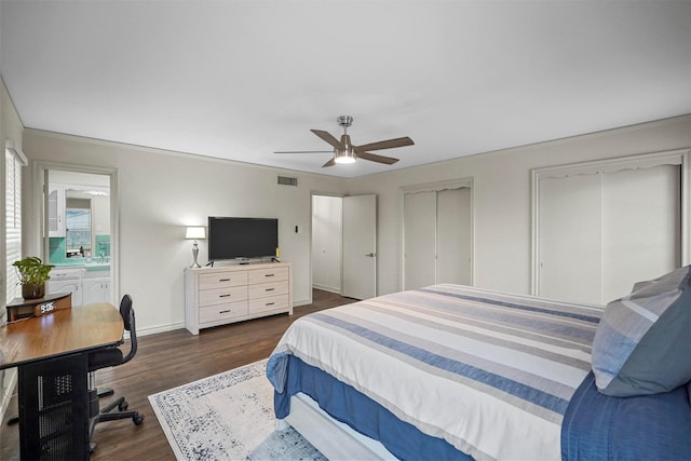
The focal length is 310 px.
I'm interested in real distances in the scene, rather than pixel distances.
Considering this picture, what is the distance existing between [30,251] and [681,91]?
245 inches

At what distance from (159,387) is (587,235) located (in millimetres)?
4690

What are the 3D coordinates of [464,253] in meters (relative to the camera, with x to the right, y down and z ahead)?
(1.82, 0.35, 4.75)

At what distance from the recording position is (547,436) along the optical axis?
1016 mm

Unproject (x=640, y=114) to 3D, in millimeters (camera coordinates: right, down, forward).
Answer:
(2824, -1105, 2975)

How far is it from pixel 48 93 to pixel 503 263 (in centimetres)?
508

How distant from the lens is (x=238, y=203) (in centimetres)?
491

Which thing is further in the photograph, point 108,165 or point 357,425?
point 108,165

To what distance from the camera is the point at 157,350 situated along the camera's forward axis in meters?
3.55

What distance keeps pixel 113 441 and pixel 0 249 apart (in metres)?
1.59

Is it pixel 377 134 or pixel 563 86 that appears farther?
pixel 377 134

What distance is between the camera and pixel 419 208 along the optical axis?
529 cm

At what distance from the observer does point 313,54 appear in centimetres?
193

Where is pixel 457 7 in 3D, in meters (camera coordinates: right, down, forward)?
(0.55, -1.10, 1.53)

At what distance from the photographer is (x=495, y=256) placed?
170 inches

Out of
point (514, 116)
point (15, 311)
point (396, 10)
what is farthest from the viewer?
point (514, 116)

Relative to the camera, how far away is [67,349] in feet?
5.50

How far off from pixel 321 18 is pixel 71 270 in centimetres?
511

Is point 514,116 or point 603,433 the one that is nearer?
point 603,433

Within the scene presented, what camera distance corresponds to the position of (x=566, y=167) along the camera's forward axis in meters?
3.69

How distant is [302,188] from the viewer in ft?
18.6

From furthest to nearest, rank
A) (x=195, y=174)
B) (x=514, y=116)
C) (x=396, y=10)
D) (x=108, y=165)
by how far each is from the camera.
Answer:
1. (x=195, y=174)
2. (x=108, y=165)
3. (x=514, y=116)
4. (x=396, y=10)

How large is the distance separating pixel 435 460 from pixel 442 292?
178cm
